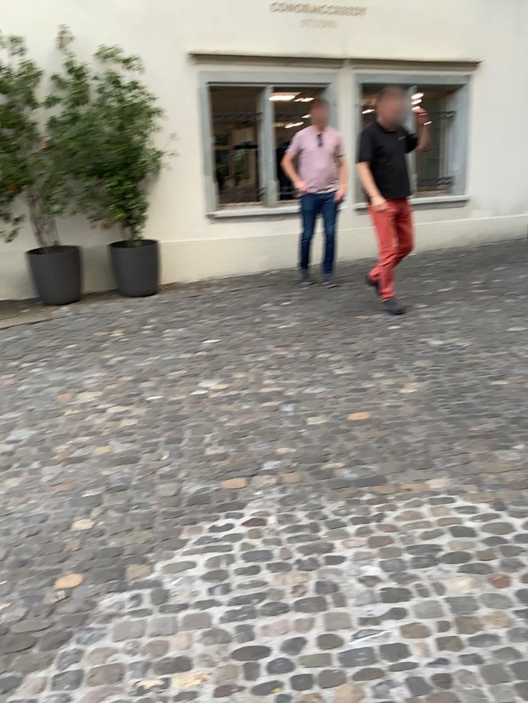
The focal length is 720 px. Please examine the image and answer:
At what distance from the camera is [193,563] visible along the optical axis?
8.83 feet

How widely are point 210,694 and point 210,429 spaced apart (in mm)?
1998

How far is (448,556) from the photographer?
2.59 meters

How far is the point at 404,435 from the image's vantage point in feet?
12.1

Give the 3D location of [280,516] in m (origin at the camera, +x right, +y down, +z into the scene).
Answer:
(0.07, 0.69, 2.98)

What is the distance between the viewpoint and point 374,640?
219cm

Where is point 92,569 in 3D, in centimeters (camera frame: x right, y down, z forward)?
(-64, 82, 271)

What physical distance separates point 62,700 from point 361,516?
1.33 m

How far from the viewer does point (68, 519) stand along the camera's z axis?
309 cm

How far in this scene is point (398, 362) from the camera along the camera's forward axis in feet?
15.8

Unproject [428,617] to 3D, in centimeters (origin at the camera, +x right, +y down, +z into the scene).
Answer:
(52, 85, 227)

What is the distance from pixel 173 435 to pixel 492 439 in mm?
1670

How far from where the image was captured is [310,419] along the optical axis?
4.00m

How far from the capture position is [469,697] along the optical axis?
1950mm

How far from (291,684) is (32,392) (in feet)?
10.6

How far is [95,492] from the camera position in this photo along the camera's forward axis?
331 centimetres
